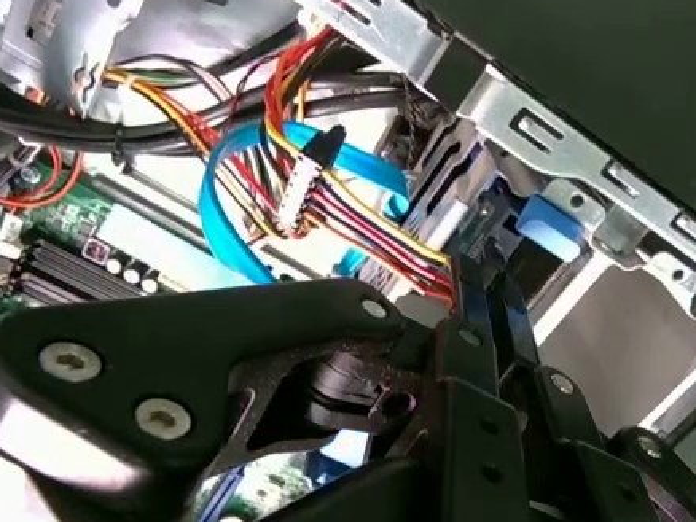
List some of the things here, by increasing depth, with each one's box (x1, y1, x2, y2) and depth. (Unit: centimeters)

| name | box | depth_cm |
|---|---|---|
| blue plastic latch | [516, 196, 581, 263] | 15.2 |
| black cable | [304, 89, 406, 118] | 22.1 |
| green circuit board | [24, 181, 113, 251] | 29.6 |

